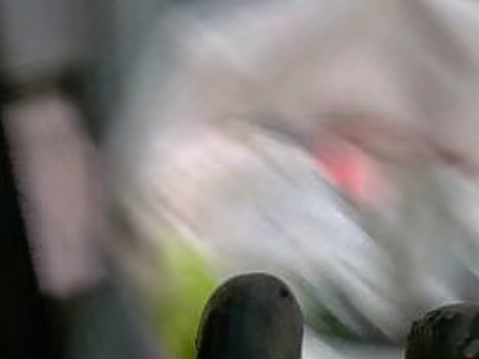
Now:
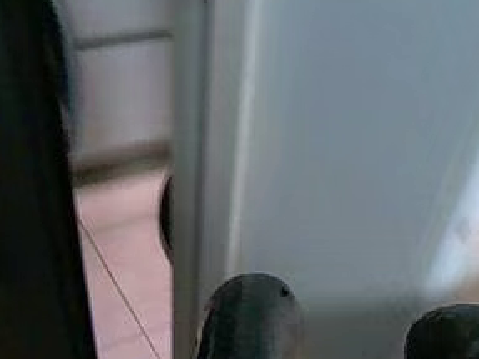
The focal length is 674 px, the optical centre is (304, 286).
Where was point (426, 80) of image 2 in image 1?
out of view
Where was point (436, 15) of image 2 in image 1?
out of view
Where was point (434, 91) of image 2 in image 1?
out of view
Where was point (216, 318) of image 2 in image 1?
on the gripper
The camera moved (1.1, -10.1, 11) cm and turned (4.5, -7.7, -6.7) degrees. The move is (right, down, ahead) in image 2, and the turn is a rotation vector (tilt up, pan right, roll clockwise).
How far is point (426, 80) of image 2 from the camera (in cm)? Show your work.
In image 1: out of view, so can't triangulate
Depth by eye ≈ 22.9 cm
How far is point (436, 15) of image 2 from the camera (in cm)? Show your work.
In image 1: out of view, so can't triangulate
Depth by eye ≈ 21.7 cm
